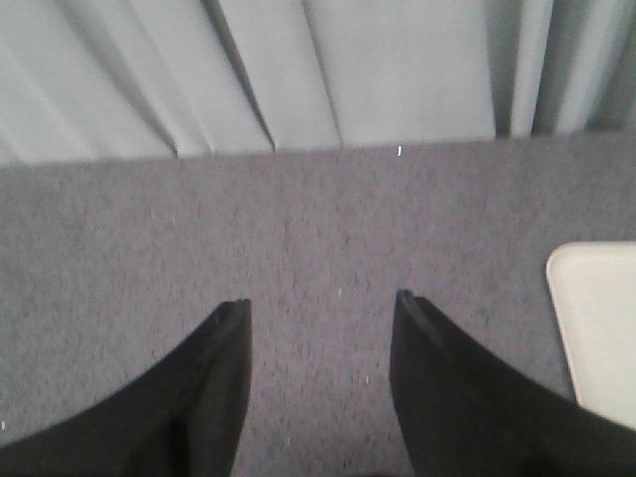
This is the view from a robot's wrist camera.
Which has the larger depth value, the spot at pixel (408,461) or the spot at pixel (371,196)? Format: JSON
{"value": "spot at pixel (371,196)"}
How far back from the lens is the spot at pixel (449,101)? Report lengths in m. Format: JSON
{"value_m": 0.564}
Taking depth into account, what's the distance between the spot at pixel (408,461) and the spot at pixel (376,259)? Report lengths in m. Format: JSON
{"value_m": 0.192}
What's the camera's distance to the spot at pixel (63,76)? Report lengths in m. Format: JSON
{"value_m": 0.571}
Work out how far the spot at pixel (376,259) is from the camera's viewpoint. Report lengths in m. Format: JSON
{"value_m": 0.510}
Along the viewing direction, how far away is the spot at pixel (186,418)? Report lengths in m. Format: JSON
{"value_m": 0.073}
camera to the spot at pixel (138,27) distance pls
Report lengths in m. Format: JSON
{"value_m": 0.524}
